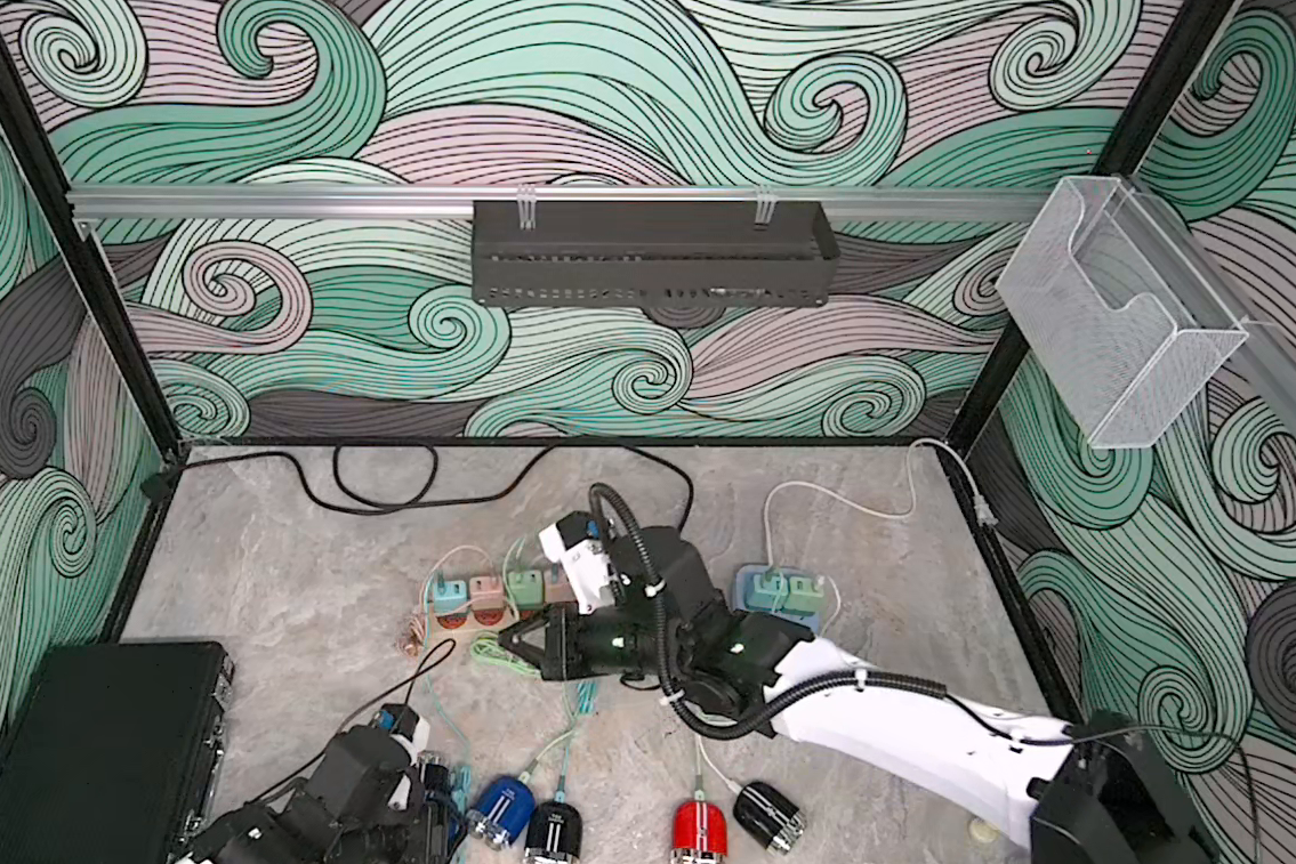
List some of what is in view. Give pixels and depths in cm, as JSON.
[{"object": "white power strip cable", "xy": [988, 515], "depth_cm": 118.8}, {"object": "black electric shaver", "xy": [555, 839], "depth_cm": 83.5}]
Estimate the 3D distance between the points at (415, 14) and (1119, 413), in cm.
80.7
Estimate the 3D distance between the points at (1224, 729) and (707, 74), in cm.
84.0
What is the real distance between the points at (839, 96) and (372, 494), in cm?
75.0
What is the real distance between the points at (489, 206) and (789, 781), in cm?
73.0
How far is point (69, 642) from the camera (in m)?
1.017
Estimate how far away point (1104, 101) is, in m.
0.892
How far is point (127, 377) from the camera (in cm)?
114.9
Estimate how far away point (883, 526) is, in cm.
113.8
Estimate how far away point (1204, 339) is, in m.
0.784
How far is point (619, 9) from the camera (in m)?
0.830
